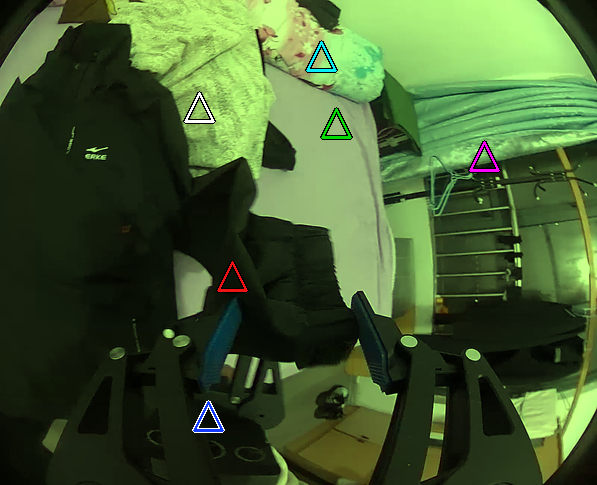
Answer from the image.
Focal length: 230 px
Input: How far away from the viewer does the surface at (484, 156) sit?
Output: 34.6 inches.
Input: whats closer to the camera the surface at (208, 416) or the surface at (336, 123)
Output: The surface at (208, 416).
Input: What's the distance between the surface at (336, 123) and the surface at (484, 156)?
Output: 34.5 inches.
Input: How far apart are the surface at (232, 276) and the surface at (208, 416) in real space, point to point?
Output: 4.8 inches.
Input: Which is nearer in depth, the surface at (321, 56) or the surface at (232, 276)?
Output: The surface at (232, 276).
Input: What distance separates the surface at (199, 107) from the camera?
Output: 14.1 inches.
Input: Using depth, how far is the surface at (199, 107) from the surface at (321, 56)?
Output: 24.3 inches.
